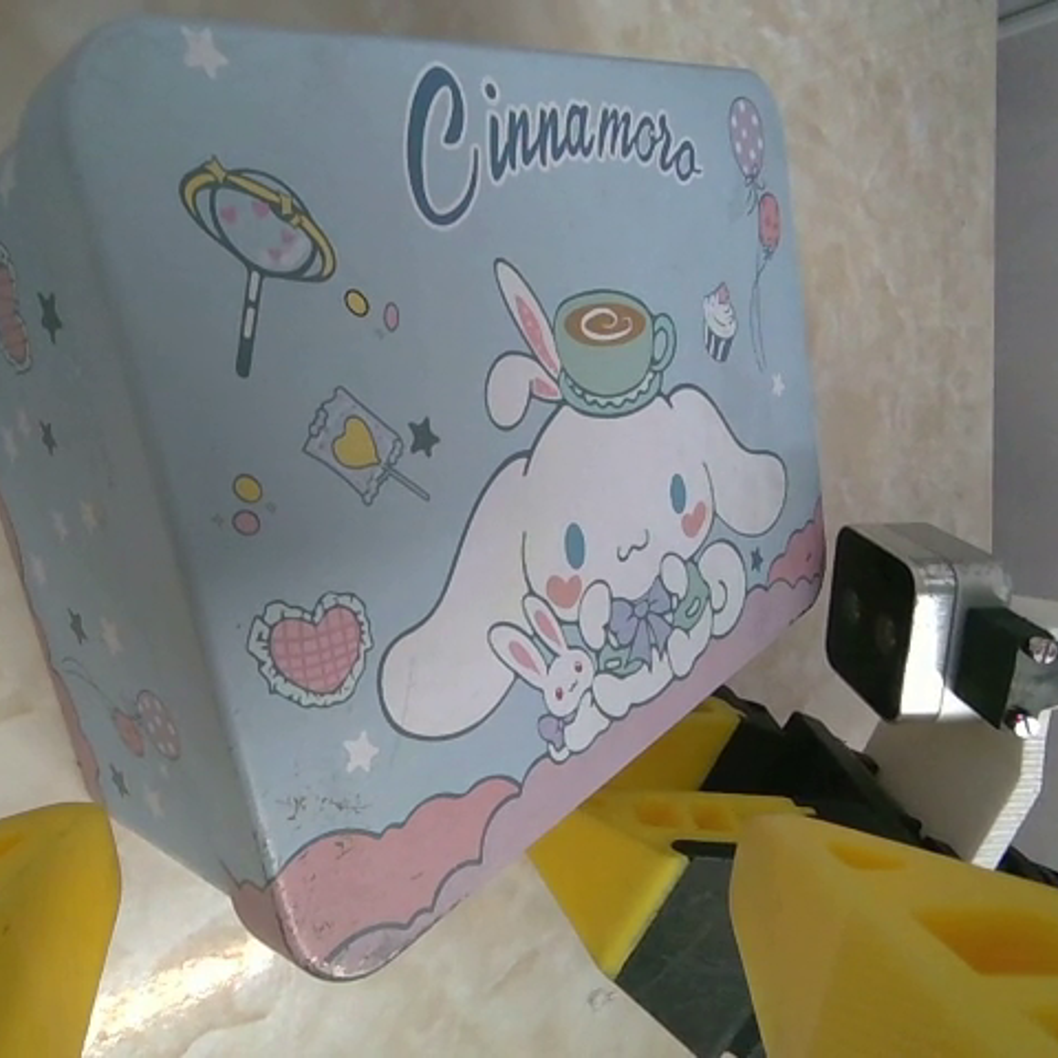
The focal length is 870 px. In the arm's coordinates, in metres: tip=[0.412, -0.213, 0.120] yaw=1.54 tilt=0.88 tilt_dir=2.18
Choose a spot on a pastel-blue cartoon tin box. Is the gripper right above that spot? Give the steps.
Pastel-blue cartoon tin box: at (382, 358)
Spot straight below the gripper: (279, 799)
Error right in the image ~ 0.015 m
Error up in the image ~ 0.059 m
Image right, in the arm's axes = (cos(yaw), sin(yaw)) = (cos(1.54), sin(1.54)) = (0.031, 1.000)
Image up, in the arm's axes = (-sin(yaw), cos(yaw)) = (-1.000, 0.031)
Move = error right * image right + error up * image up = 0.015 * (0.031, 1.000) + 0.059 * (-1.000, 0.031) = (-0.059, 0.017) m
New position = tip + move = (0.412, -0.213) + (-0.059, 0.017) = (0.353, -0.196) m
Length of the move = sqrt((-0.059)**2 + 0.017**2) = 0.061 m
Lined up (within 0.02 m)? 0.061 >= 0.02, so no
